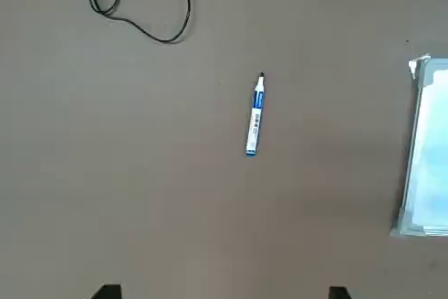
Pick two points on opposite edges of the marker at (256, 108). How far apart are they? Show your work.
Actual size ≈ 13.8 cm
Edges: (250, 156), (262, 73)
Size in pixels = √((262 − 250)² + (156 − 73)²) = 84 px
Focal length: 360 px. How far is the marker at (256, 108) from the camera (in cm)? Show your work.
Depth = focal length × actual size ÷ size in pixels = 360 × 13.8 ÷ 84 = 59.1 cm
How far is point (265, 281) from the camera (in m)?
0.655
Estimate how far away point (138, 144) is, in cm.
61.1
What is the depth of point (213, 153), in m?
0.611
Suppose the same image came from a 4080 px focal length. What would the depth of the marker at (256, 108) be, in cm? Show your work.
Depth = focal length × actual size ÷ size in pixels = 4080 × 13.8 ÷ 84 = 670.3 cm
